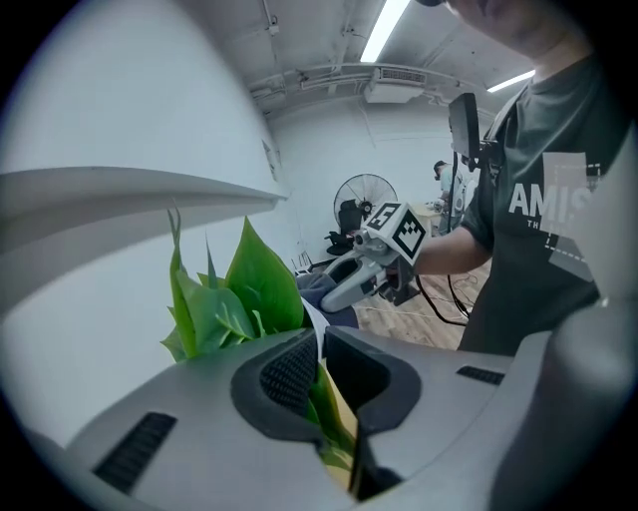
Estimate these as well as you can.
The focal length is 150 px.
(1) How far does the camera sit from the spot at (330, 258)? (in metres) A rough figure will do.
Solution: 2.9 m
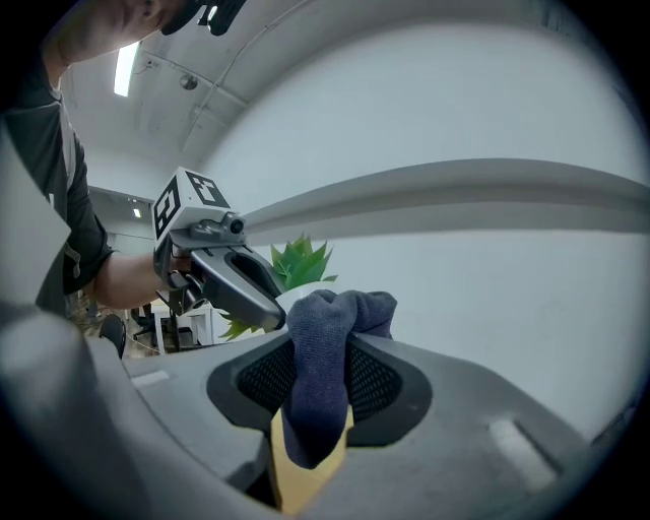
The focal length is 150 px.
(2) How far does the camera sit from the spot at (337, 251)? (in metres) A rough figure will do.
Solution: 0.6 m
